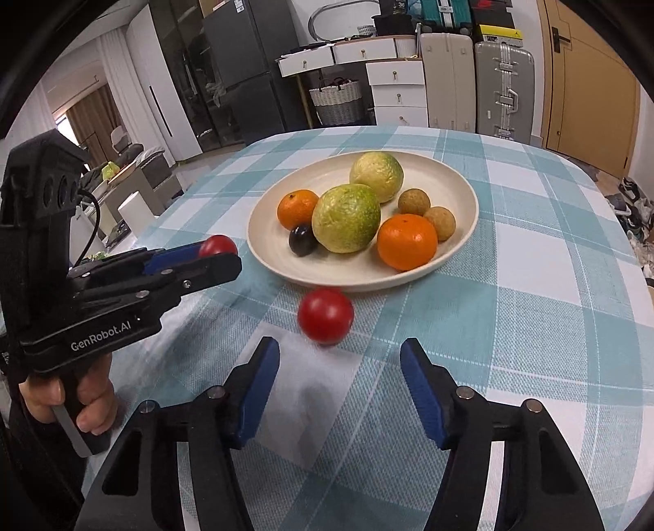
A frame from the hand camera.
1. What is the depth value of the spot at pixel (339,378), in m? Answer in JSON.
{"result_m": 0.146}
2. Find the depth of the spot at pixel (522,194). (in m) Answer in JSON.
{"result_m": 0.225}
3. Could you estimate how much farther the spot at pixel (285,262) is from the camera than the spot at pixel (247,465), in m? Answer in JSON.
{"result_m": 0.093}
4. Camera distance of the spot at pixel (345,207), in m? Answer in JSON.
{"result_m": 0.171}
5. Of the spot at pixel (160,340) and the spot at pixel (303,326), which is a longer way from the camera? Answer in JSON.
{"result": "spot at pixel (160,340)"}
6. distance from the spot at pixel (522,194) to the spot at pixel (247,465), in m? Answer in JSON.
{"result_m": 0.366}
